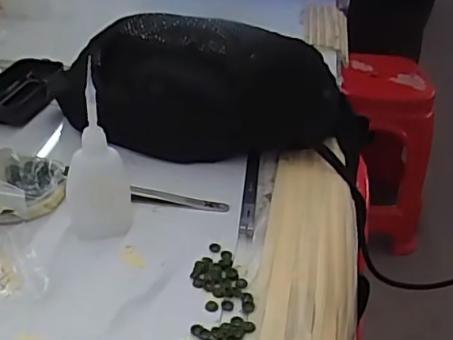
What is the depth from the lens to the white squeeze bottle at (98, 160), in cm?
38.4
